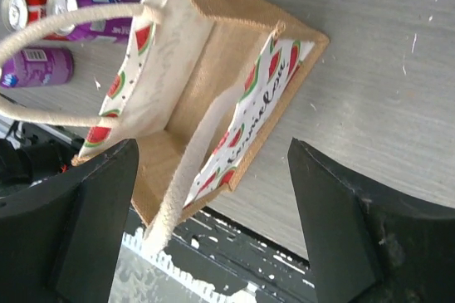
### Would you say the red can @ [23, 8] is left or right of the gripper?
Left, I think.

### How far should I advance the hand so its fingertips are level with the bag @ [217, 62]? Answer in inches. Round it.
That'd be 9 inches.

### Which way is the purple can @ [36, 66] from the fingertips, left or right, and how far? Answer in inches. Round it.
10 inches left, approximately.

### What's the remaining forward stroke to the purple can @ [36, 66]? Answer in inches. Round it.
Approx. 11 inches.

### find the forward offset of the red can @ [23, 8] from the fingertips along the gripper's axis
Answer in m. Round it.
Roughly 0.27 meters.

